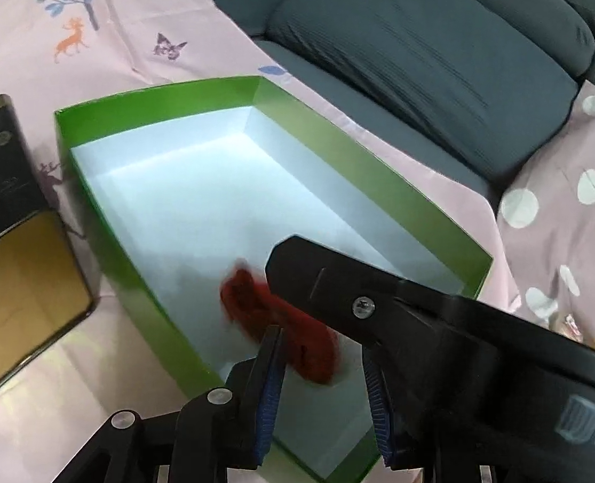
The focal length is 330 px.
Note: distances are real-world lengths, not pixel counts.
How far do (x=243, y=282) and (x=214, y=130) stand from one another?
0.196m

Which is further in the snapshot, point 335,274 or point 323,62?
point 323,62

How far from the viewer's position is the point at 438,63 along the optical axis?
512 millimetres

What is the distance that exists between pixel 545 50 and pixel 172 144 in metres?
0.797

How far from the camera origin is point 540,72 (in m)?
0.459

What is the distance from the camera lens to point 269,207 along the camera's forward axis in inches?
10.93

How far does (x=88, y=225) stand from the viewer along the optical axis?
166 millimetres

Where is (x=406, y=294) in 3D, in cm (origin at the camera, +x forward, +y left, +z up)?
(7.3, -2.5, -1.2)

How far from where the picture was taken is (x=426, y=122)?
553mm

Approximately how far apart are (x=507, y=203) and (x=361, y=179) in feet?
1.114

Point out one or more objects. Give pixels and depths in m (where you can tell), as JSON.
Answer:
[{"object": "green box", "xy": [169, 327], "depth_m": 0.119}, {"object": "pink printed sheet", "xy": [37, 7]}, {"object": "dark grey sofa", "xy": [410, 33], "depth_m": 0.522}, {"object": "polka-dot pink cloth", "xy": [571, 184], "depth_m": 0.426}]

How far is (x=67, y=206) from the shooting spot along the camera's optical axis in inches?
8.19

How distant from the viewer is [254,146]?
330 mm

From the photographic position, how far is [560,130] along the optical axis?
17.83 inches

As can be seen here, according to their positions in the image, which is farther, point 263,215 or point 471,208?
point 471,208

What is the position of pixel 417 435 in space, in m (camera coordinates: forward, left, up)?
(0.062, -0.027, -0.045)

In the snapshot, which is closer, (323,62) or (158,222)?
(158,222)

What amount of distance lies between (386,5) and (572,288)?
26.31 inches
